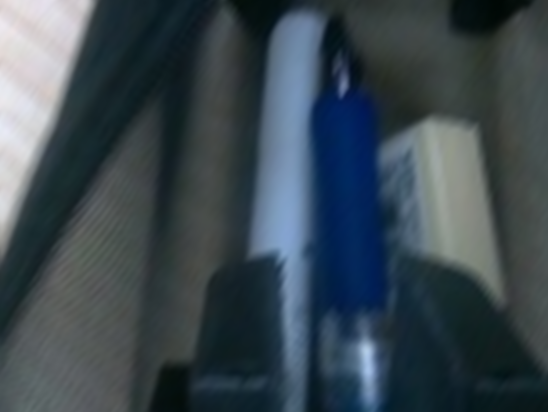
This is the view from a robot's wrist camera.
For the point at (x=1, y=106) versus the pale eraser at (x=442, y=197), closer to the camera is the pale eraser at (x=442, y=197).
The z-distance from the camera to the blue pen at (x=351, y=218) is 4.6 in.
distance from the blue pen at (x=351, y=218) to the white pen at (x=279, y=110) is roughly 1.1 in
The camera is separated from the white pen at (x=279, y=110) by 5.3 in.
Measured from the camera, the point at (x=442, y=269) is 3.8 in away.
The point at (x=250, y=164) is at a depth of 6.1 in.
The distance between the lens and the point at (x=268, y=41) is 6.3 in.
